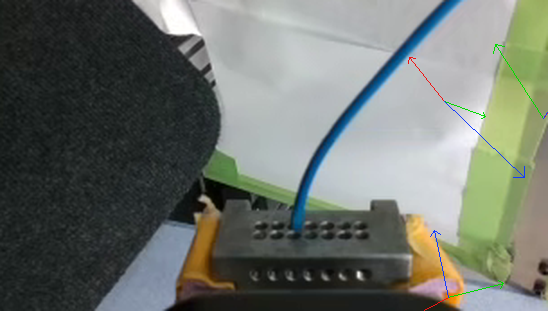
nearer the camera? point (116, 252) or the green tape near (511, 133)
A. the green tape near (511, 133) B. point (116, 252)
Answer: A. the green tape near (511, 133)
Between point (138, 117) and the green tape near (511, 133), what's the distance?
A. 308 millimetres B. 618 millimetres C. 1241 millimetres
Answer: A. 308 millimetres
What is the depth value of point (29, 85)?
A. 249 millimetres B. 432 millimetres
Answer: B. 432 millimetres
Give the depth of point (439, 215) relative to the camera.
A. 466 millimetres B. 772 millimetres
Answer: A. 466 millimetres
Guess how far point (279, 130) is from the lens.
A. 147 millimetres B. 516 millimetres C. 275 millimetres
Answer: B. 516 millimetres
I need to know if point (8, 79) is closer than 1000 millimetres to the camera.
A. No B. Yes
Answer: B. Yes
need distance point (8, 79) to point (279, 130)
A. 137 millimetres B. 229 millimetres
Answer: B. 229 millimetres
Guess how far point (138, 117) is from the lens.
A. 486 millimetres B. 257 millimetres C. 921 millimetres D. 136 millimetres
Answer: A. 486 millimetres
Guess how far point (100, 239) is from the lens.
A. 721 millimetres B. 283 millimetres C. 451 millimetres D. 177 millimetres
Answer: C. 451 millimetres
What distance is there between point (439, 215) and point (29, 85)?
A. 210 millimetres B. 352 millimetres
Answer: B. 352 millimetres
